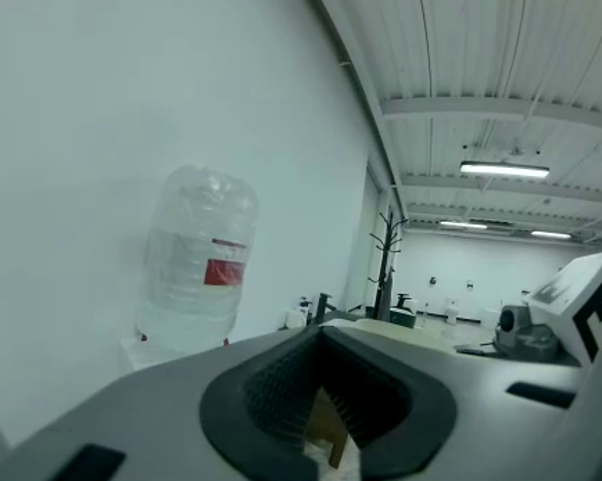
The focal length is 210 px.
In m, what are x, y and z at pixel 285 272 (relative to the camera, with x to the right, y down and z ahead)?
(-0.084, 0.168, 1.093)

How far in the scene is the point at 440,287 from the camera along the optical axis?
13.048 feet

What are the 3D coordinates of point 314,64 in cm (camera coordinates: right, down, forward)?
(6.5, -112.1, 108.1)

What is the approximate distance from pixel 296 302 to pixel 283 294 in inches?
6.09

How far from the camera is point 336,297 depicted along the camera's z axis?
1800 millimetres

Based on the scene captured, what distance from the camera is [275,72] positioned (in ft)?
2.69

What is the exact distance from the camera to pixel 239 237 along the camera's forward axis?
0.49 m

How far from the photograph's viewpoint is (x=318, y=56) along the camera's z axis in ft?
3.64

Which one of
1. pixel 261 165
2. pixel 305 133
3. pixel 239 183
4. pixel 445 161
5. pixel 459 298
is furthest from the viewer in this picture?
pixel 459 298

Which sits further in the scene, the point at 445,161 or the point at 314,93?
the point at 445,161

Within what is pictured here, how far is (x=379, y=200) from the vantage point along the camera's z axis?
3.47 m

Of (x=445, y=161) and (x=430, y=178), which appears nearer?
(x=445, y=161)

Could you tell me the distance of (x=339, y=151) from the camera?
153.4 centimetres

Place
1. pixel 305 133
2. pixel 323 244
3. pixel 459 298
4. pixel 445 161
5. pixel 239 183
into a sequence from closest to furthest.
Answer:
1. pixel 239 183
2. pixel 305 133
3. pixel 323 244
4. pixel 445 161
5. pixel 459 298

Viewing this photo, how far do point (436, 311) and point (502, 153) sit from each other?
134.81 inches

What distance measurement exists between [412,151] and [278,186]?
99.79 inches

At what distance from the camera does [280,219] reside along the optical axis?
1.01 meters

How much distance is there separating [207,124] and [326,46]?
128.4 cm

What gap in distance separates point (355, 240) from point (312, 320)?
1.07m

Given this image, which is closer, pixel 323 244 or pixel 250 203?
pixel 250 203

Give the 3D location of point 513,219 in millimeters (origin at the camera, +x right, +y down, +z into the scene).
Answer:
(4337, -378, 3053)

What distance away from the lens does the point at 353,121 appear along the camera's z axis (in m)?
1.76

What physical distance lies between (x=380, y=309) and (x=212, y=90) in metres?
1.96
